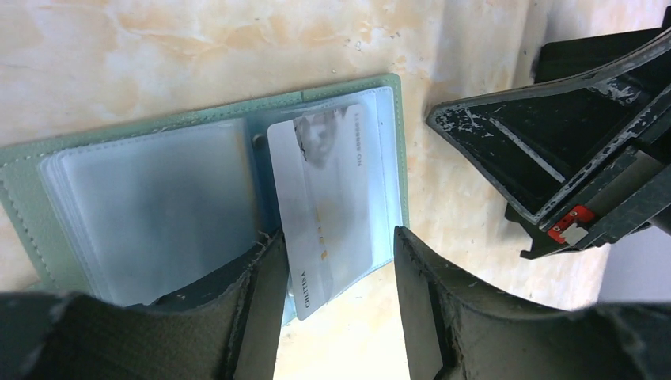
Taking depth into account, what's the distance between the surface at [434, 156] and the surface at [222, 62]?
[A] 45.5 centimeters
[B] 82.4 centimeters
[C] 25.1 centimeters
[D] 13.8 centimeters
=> [D]
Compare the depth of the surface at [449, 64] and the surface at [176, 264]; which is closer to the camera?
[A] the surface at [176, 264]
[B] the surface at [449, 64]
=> [A]
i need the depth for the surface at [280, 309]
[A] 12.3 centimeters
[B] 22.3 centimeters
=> [A]
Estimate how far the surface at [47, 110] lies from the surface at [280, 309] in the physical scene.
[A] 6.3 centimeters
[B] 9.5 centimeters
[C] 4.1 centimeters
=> [B]
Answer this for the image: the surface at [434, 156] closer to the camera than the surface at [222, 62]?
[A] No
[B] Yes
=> [A]
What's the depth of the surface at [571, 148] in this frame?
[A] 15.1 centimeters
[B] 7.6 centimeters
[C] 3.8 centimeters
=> [A]
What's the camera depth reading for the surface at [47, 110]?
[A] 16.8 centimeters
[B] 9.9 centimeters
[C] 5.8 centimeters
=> [B]
